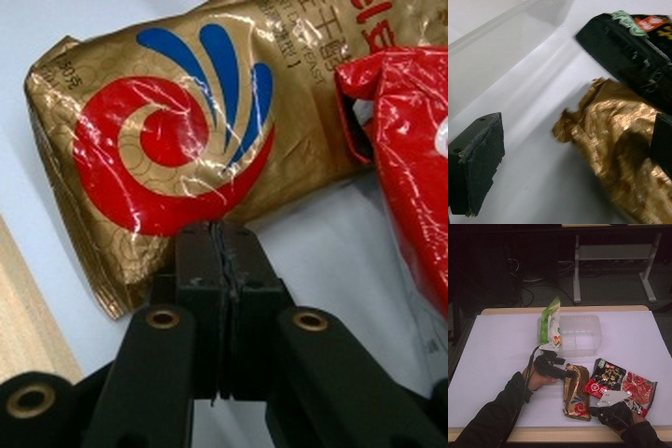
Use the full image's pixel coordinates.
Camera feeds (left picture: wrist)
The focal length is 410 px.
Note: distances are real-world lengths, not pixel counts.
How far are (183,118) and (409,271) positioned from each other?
0.07m

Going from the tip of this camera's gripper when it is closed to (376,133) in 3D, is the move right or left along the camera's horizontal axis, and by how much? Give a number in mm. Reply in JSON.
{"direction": "right", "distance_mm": 43}

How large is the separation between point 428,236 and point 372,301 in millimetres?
30

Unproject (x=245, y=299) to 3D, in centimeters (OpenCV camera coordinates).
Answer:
(0.3, 1.3, 7.1)

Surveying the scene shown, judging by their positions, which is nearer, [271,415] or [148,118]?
[271,415]

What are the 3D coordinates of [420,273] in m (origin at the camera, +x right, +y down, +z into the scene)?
(0.041, 0.011, 0.092)

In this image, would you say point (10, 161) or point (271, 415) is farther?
point (10, 161)

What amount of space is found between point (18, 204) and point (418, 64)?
120 millimetres

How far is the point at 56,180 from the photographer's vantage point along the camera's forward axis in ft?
0.34

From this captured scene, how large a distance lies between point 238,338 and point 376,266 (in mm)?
63

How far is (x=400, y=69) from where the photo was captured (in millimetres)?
109

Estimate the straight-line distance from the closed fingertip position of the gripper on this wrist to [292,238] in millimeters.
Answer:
28

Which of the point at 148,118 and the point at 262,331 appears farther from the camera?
the point at 148,118

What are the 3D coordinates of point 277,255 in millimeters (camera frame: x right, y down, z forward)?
(15, 9, 120)

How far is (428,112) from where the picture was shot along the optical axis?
0.10 m

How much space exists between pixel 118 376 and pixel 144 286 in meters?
0.03

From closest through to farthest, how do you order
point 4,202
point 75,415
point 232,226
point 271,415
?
1. point 75,415
2. point 271,415
3. point 232,226
4. point 4,202

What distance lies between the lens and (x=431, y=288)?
90mm

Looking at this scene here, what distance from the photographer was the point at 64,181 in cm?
10.1

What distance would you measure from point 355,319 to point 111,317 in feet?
0.22

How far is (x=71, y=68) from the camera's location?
0.335 feet

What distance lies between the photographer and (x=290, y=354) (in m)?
0.06

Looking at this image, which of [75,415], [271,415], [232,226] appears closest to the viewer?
[75,415]

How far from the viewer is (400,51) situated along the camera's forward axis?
4.33 inches

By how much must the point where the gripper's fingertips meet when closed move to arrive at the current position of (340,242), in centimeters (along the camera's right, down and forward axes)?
(3.9, -0.1, 1.1)

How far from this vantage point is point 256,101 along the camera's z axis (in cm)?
11.0

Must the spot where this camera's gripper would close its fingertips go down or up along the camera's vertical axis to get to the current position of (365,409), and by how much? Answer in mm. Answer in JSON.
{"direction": "down", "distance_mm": 16}
